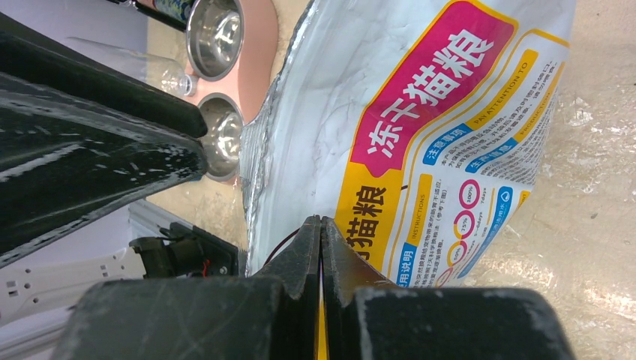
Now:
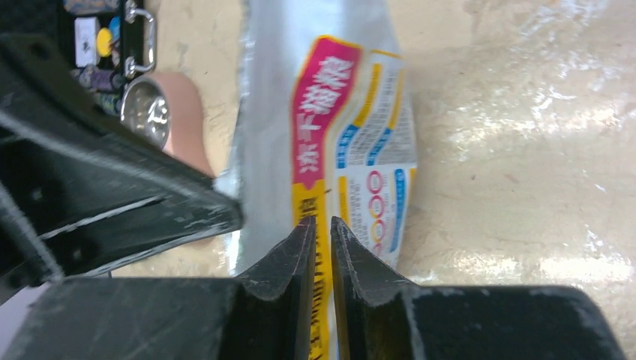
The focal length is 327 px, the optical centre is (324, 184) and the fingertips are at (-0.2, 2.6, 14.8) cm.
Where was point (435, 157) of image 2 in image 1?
[552, 177]
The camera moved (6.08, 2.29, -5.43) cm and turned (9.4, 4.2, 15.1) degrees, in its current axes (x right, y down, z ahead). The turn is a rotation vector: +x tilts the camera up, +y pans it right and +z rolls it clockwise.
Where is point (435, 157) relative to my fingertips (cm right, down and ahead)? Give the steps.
Match in image 1: (552, 177)
Lens distortion: small
Corrected for the turn = (552, 177) rotated by (-9.4, -4.2, -15.1) degrees = (515, 176)
Shift in x = 515 - 435 = 80 px
Pixels from centre = 515 - 324 = 191 px
Depth = (focal length × move right - pixels from centre × move ahead) / shift = (327 × 6.08 - 191 × (-5.43)) / 80 = (1988.16 - (-1037.13)) / 80 = 3025.29 / 80 = 37.8 cm
Right of the camera = (x - centre x) × depth / focal length = (435 - 324) × 37.8 / 327 = 12.8 cm
Down from the camera = (y - centre y) × depth / focal length = (157 - 184) × 37.8 / 327 = -3.1 cm
Offset = (right, down, depth) - fingertips = (12.8, -3.1, 37.8) - (-0.2, 2.6, 14.8) = (13.0, -5.7, 23.0) cm
If I closed now, would that point be between the fingertips? no
